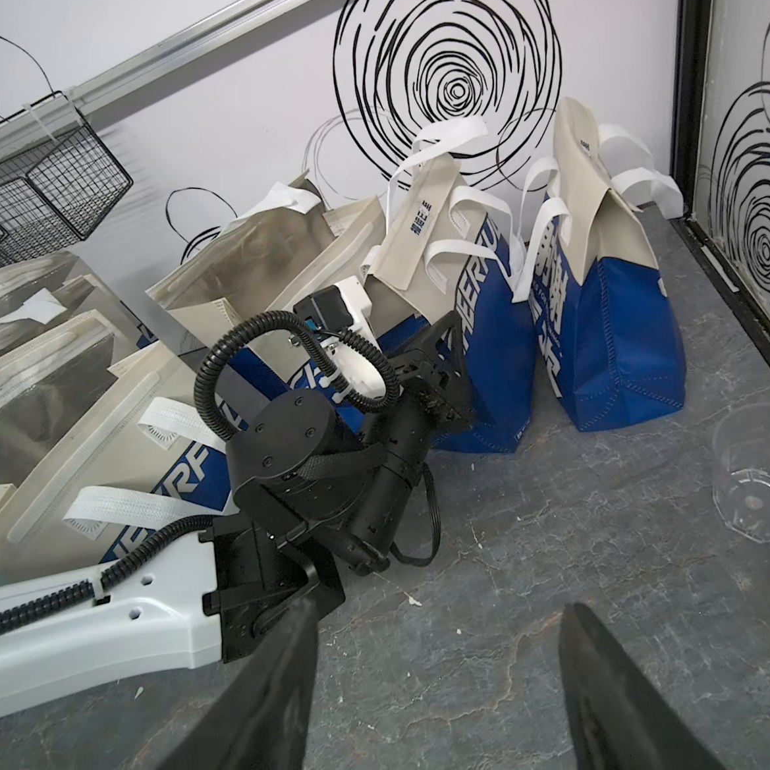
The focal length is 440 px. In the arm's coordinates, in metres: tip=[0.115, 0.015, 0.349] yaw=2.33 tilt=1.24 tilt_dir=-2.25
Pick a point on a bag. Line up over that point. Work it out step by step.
Bag: pixel (611, 346)
Where the gripper would land: (600, 763)
Offset right in the image: about 0.086 m
Offset up in the image: about 0.278 m
Image right, in the arm's axes = (cos(yaw), sin(yaw)) = (cos(2.33), sin(2.33)) = (-0.688, 0.725)
Image up, in the arm's axes = (-sin(yaw), cos(yaw)) = (-0.725, -0.688)
Move = offset right * image right + offset up * image up = 0.086 * (-0.688, 0.725) + 0.278 * (-0.725, -0.688) = (-0.261, -0.129) m
New position = tip + move = (0.115, 0.015) + (-0.261, -0.129) = (-0.146, -0.114) m
Length of the move = sqrt((-0.261)^2 + (-0.129)^2) = 0.291 m
Lined up before the move (within 0.02 m)? 0.291 >= 0.02, so no
